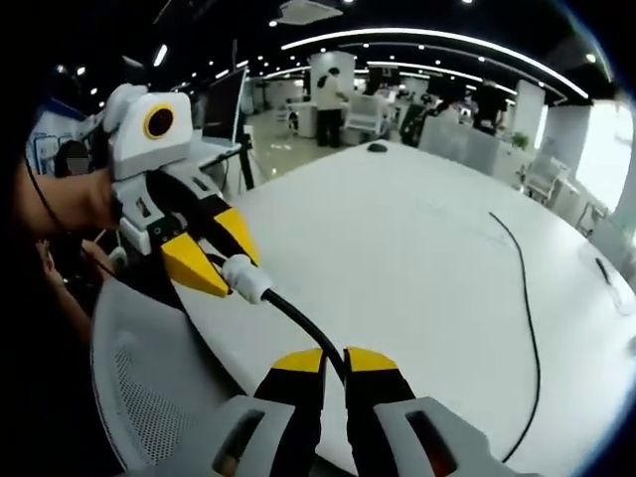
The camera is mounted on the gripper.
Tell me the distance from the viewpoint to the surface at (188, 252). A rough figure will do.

10 cm

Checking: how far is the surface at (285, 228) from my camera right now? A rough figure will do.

47 cm

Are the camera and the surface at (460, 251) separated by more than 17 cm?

Yep

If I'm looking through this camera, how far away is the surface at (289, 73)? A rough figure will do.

420 cm

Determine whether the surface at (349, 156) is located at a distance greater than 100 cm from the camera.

Nope

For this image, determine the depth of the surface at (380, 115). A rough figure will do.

246 cm

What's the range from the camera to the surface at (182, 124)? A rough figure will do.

12 cm

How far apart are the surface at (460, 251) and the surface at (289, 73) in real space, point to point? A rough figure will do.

624 cm

